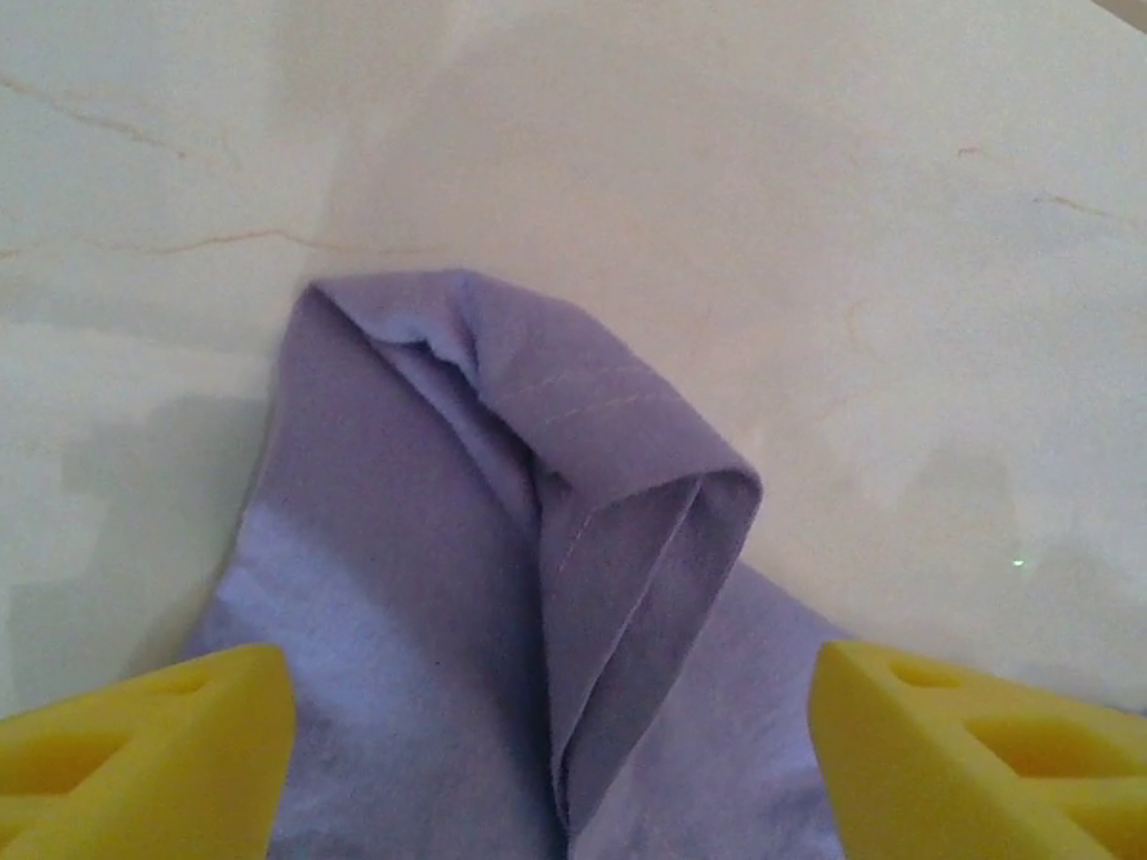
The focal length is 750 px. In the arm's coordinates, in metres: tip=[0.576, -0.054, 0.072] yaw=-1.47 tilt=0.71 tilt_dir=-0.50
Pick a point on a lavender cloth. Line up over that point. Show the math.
Lavender cloth: at (544, 668)
Going straight down, the gripper lands at: (448, 628)
Gap right in the image ~ 0.019 m
Gap up in the image ~ -0.009 m
Image right, in the arm's axes = (cos(yaw), sin(yaw)) = (cos(-1.47), sin(-1.47)) = (0.101, -0.995)
Image up, in the arm's axes = (-sin(yaw), cos(yaw)) = (0.995, 0.101)
Move = gap right * image right + gap up * image up = 0.019 * (0.101, -0.995) + (-0.009) * (0.995, 0.101) = (-0.007, -0.020) m
New position = tip + move = (0.576, -0.054) + (-0.007, -0.020) = (0.569, -0.074) m
Length of the move = sqrt((-0.007)**2 + (-0.020)**2) = 0.021 m
Already lined up (within 0.02 m)? 0.021 >= 0.02, so no
